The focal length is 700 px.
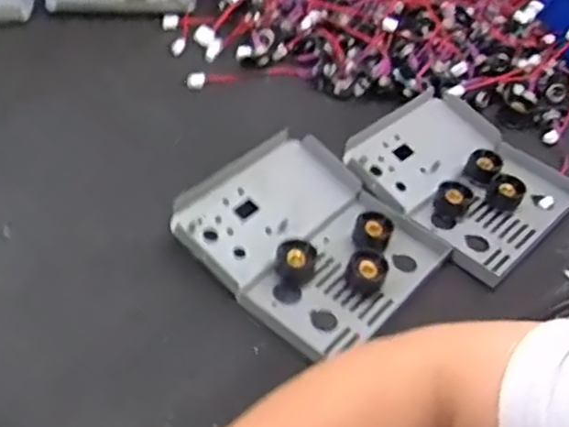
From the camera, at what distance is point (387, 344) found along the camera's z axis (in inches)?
14.45

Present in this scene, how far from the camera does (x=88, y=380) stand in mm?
442

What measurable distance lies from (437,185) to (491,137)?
0.112m

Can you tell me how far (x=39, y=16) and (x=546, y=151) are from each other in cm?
53.2

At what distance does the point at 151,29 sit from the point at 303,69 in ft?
0.551

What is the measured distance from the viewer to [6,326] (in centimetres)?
45.7

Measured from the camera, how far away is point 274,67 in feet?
2.337

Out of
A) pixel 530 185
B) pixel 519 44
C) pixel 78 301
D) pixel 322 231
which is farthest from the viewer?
pixel 519 44

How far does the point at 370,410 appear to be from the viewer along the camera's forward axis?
1.138ft

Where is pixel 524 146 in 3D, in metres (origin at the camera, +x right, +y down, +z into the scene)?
(0.242, -0.068, 0.712)

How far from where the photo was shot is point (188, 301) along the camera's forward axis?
0.505 m

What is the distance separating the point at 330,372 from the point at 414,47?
0.467 metres

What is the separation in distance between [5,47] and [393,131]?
379 mm

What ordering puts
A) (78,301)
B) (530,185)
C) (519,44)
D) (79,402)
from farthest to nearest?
1. (519,44)
2. (530,185)
3. (78,301)
4. (79,402)

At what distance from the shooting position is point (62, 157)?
1.949 feet

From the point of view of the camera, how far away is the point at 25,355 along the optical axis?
0.446 metres

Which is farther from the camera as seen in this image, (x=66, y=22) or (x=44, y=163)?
(x=66, y=22)

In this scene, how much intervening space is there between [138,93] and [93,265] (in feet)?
0.744

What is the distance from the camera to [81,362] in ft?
1.475

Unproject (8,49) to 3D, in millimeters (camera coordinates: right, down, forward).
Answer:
(-263, -156, 671)

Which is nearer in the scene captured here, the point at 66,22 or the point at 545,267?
the point at 545,267

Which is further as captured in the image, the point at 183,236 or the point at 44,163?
the point at 44,163

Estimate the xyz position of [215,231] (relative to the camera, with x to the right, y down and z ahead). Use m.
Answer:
(-0.052, 0.013, 0.530)
